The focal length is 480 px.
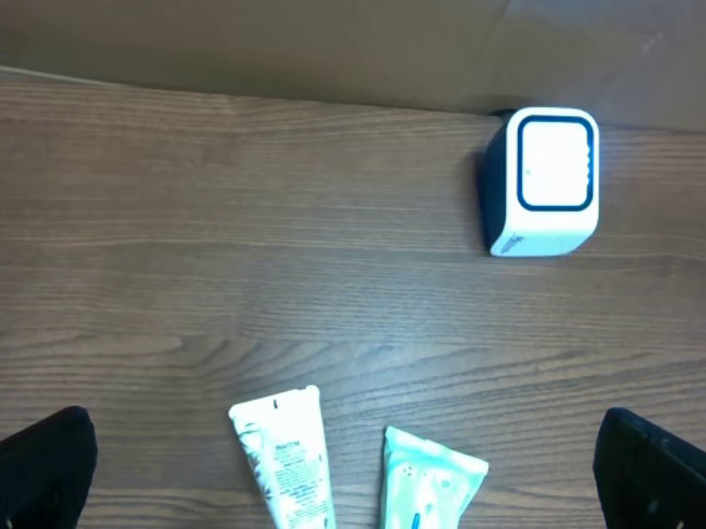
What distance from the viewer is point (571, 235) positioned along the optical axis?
0.440m

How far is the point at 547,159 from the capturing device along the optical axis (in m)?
0.432

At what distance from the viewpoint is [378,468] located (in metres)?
0.408

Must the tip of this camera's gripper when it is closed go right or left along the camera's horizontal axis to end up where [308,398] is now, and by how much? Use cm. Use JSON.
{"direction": "left", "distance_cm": 3.4}

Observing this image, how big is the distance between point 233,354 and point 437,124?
0.323 m

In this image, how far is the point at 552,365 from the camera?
1.508 feet

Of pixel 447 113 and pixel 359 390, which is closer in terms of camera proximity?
pixel 359 390

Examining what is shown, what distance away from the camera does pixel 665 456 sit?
0.074 metres

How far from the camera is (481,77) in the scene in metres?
0.478

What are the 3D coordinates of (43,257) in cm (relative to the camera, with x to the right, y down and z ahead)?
(-27.7, -0.6, 41.5)

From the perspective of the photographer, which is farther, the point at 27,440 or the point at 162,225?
the point at 162,225

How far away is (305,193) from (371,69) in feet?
0.450

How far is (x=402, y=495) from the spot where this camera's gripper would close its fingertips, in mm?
325

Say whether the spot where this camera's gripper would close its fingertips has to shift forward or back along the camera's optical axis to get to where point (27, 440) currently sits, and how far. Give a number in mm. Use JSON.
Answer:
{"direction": "back", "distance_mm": 19}

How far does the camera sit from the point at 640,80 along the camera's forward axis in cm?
48.0

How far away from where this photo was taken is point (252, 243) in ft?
1.476

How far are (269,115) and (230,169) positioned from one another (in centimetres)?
7.5

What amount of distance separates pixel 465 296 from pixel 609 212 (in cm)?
19.6

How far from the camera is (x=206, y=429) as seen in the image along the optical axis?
1.295 feet

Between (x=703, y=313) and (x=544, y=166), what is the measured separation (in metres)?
0.247

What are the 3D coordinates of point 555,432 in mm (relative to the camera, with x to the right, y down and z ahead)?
(185, 154, 441)

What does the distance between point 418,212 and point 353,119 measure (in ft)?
0.401

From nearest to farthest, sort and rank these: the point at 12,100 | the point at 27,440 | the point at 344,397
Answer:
the point at 27,440 < the point at 344,397 < the point at 12,100

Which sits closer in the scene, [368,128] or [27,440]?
[27,440]

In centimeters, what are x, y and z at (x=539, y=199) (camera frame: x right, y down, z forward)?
(16.5, -5.8, 42.9)

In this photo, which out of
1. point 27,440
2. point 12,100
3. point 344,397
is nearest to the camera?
point 27,440

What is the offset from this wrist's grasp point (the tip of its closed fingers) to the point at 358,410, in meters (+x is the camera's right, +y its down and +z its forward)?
(0.009, 0.094, 0.324)
